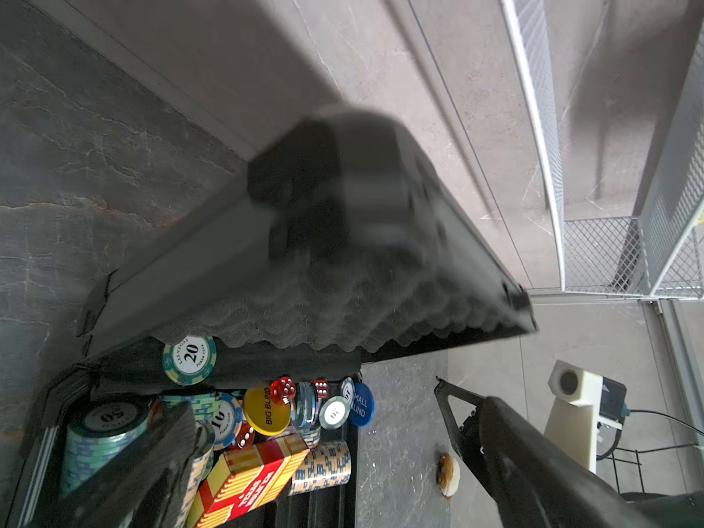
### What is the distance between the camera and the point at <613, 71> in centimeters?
around 25.9 centimeters

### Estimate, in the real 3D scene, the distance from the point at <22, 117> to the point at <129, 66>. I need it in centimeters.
around 10.0 centimeters

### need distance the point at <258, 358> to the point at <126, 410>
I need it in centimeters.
around 10.1 centimeters

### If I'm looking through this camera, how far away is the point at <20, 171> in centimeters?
around 18.9 centimeters

